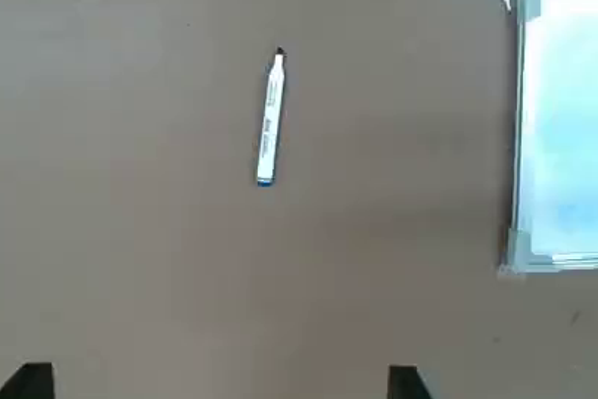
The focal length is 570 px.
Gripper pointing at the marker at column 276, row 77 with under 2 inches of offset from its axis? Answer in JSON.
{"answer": false}
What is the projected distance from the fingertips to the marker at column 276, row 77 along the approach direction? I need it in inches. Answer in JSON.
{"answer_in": 16.8}
